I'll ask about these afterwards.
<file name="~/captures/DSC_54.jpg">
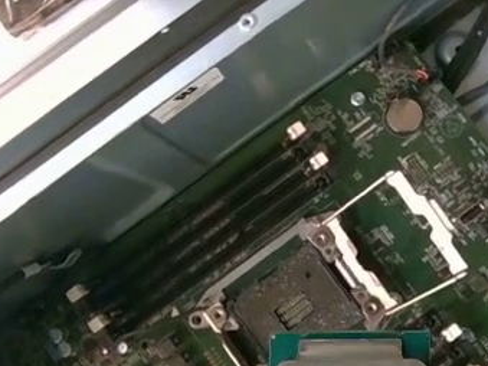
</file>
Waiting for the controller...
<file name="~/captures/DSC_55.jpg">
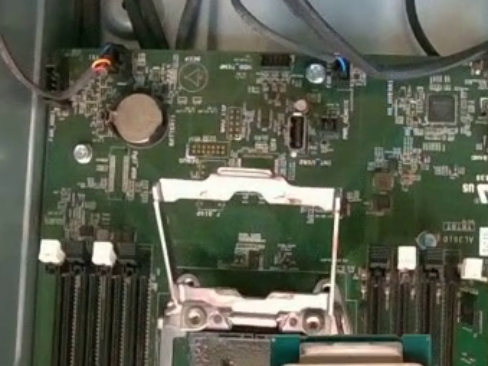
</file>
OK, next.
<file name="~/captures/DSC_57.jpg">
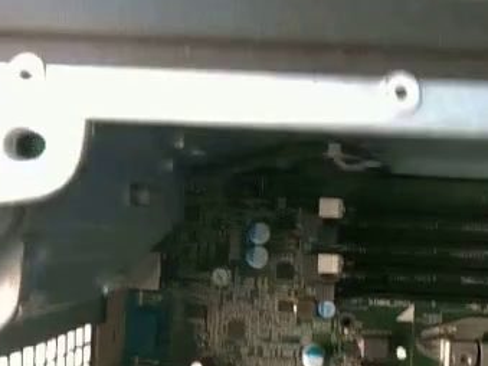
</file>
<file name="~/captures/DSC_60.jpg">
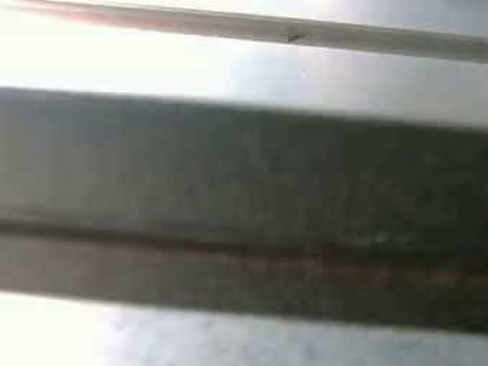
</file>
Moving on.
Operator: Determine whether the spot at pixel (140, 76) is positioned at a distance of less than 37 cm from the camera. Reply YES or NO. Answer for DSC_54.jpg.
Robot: YES
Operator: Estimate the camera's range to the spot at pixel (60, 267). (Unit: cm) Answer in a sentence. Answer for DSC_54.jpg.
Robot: It's about 31 cm away.
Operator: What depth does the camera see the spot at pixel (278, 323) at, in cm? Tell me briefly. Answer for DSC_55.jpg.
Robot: About 22 cm from the camera.
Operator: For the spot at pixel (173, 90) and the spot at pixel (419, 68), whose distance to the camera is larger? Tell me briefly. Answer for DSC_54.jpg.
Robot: the spot at pixel (419, 68)
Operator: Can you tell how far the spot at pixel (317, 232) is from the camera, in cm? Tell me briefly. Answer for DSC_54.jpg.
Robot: Estimated at 31 cm.
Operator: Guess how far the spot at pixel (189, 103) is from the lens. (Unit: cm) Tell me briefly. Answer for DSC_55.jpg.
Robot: About 24 cm from the camera.
